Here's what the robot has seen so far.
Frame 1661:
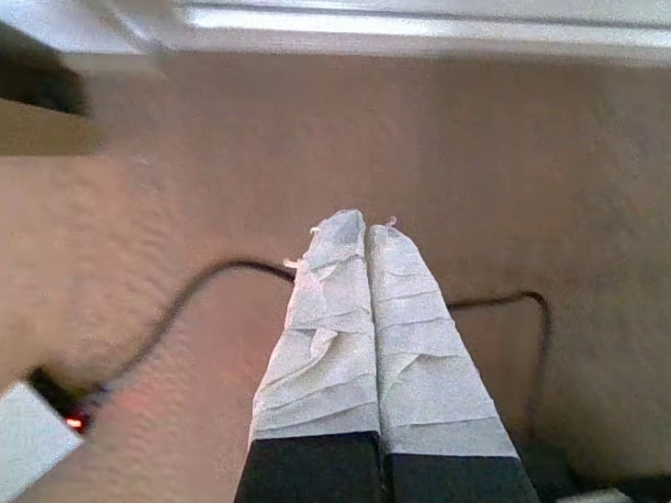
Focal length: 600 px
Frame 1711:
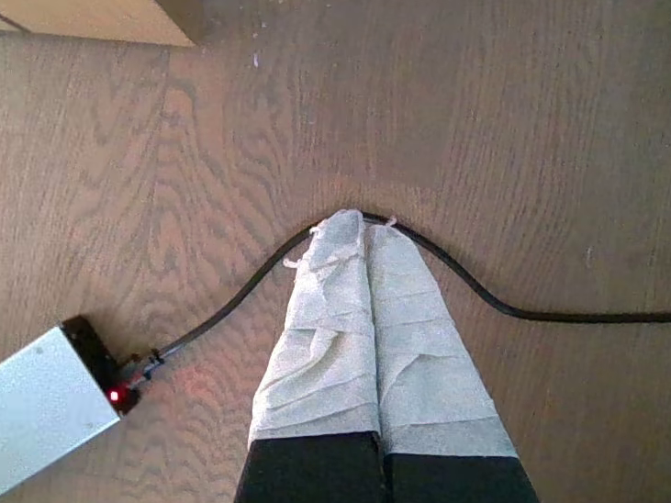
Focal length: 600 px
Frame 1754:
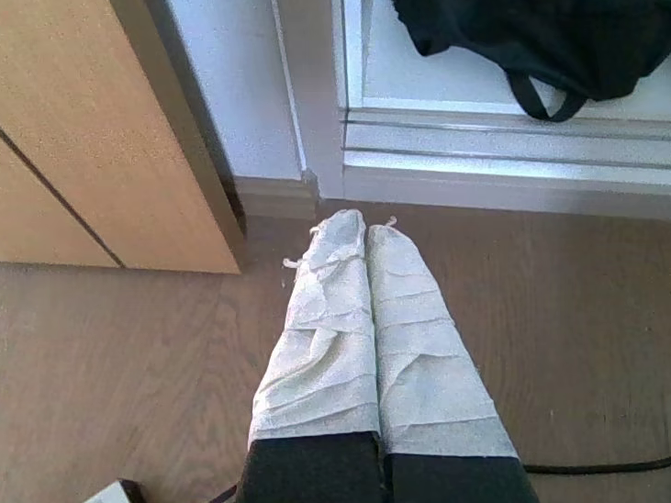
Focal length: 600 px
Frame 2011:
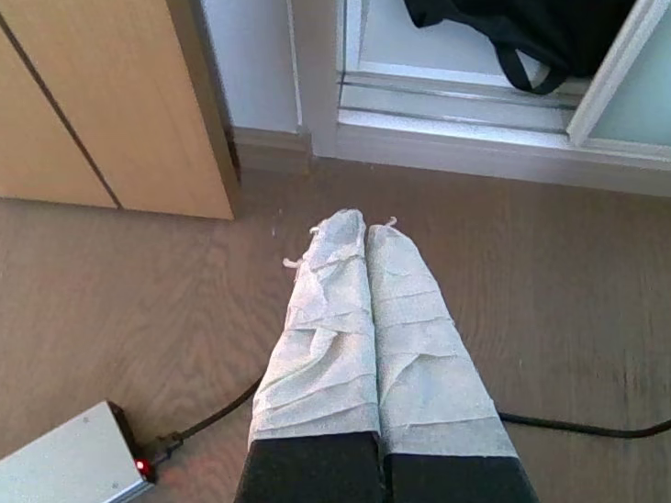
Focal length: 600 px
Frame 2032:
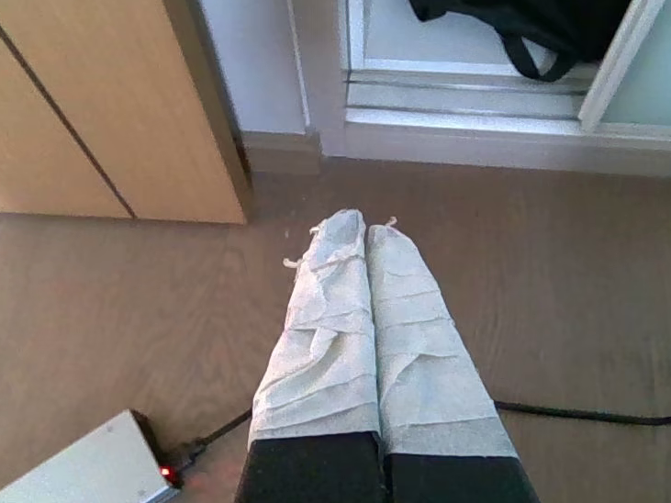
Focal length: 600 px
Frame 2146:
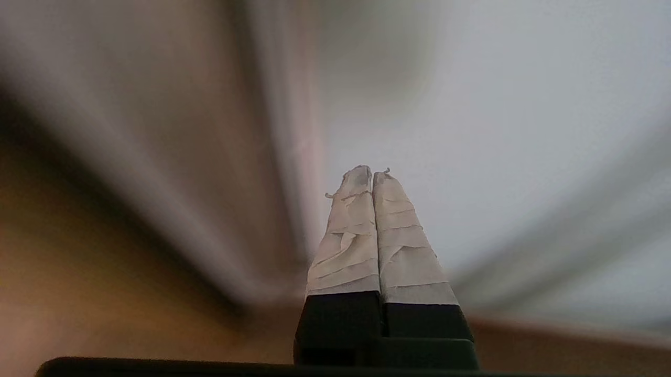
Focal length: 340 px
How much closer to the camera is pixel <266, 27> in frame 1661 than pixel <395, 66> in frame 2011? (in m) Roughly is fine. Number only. 0.19
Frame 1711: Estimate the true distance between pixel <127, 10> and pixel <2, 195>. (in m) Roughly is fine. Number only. 0.24
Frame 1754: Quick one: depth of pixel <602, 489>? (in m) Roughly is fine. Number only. 0.66
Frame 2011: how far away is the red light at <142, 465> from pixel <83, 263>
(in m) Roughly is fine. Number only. 0.29
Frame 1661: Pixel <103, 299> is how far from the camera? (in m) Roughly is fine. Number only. 0.73
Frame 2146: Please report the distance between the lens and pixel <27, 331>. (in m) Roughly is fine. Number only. 0.83
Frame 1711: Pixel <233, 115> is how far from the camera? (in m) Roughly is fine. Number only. 0.56
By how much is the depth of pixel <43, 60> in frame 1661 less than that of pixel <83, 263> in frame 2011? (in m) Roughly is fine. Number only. 0.16
